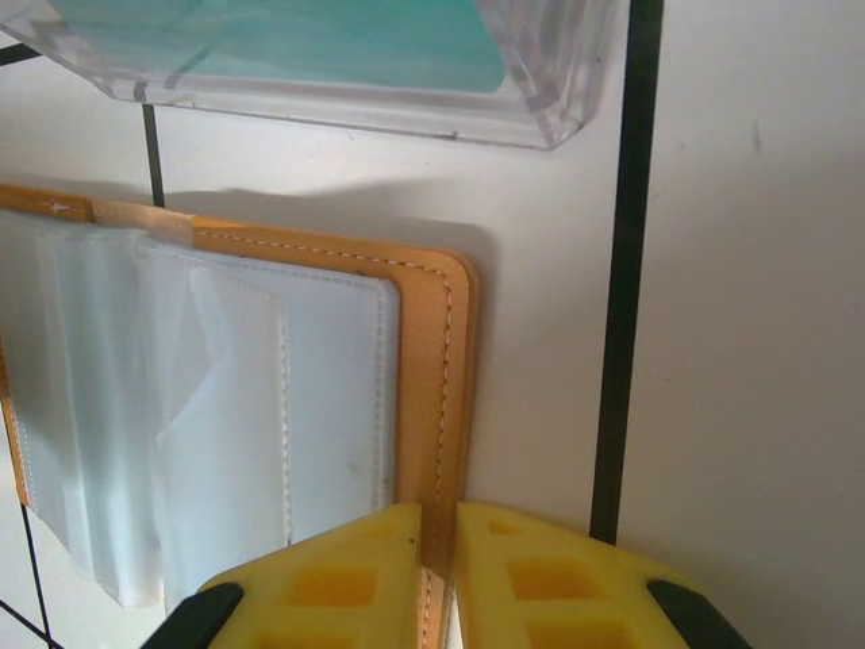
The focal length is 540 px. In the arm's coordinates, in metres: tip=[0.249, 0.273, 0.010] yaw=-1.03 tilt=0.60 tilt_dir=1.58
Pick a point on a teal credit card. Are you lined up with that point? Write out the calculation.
Teal credit card: at (395, 43)
Where the gripper would land if it went straight down: (443, 527)
Gap right in the picture ≈ 0.004 m
Gap up in the picture ≈ 0.073 m
Picture right, in the arm's axes = (cos(yaw), sin(yaw)) = (cos(-1.03), sin(-1.03)) = (0.515, -0.857)
Picture up, in the arm's axes = (-sin(yaw), cos(yaw)) = (0.857, 0.515)
Move = gap right * picture right + gap up * picture up = 0.004 * (0.515, -0.857) + 0.073 * (0.857, 0.515) = (0.065, 0.034) m
Target = tip + move = (0.249, 0.273) + (0.065, 0.034) = (0.314, 0.307) m
Length of the move = sqrt(0.065^2 + 0.034^2) = 0.073 m
Lined up (within 0.02 m)? 0.073 >= 0.02, so no
